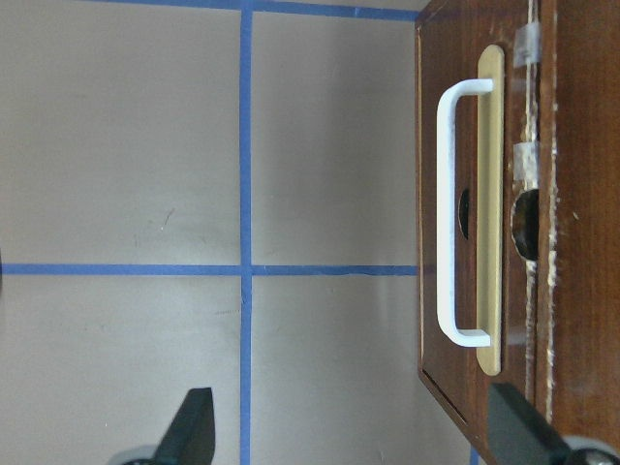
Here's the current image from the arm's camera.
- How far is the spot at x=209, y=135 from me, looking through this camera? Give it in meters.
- About 0.411 meters from the camera.
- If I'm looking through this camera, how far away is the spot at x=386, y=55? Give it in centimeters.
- The spot at x=386, y=55 sits about 42.1 centimeters away.
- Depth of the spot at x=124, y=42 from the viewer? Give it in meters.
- About 0.395 meters from the camera.
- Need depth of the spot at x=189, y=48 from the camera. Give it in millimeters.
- Maybe 401 millimeters.
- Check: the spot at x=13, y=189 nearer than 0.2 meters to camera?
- no
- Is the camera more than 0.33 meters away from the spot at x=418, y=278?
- yes
